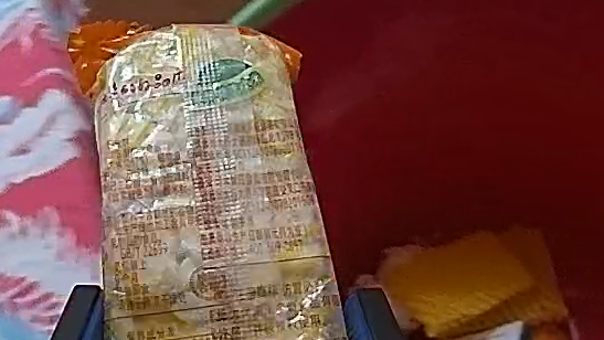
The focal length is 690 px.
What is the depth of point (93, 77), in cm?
14.8
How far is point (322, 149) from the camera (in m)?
0.374
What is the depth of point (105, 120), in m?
0.133
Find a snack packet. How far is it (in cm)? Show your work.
Pixel: (218, 246)
Edges: (102, 267), (331, 264)
Apparent span = √((331 − 102)² + (267 − 264)²) = 229 px
Physical span ≈ 4.0 cm
Distance = focal length × physical span ÷ apparent span = 690 × 4.0 ÷ 229 = 12.1 cm
